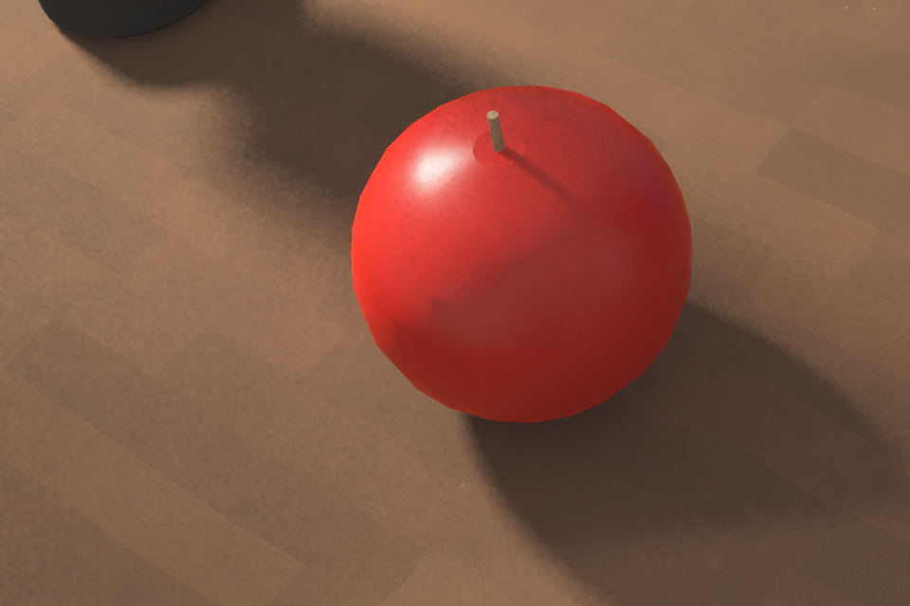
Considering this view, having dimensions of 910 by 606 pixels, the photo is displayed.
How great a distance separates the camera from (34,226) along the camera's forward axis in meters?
0.43

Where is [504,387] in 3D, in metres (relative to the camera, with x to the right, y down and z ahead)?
(0.011, 0.019, 0.324)

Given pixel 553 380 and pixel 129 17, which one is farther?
pixel 129 17

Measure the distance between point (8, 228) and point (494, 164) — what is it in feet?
0.60

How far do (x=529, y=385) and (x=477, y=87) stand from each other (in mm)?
142

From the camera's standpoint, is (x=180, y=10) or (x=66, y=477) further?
(x=180, y=10)

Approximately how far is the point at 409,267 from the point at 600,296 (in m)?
0.04

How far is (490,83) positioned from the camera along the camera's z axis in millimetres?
438

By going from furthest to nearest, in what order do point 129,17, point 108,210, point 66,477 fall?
point 129,17
point 108,210
point 66,477

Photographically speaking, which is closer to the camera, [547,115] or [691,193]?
[547,115]

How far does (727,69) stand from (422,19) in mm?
98

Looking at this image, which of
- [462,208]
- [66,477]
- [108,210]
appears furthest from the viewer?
[108,210]

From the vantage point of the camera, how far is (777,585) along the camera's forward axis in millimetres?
328

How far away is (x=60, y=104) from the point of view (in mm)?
464

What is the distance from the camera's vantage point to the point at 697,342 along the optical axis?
1.216ft

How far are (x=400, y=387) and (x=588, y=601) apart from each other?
0.08 metres

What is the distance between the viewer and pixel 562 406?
33.2 cm

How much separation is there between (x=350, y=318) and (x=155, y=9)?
0.14 metres

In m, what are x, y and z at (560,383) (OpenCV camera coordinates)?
(0.023, 0.018, 0.323)

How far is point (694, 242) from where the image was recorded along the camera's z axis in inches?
15.35

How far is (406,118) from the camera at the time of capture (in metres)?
0.43

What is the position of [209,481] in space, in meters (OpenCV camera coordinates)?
(-0.061, 0.045, 0.369)

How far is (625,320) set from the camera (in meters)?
0.32
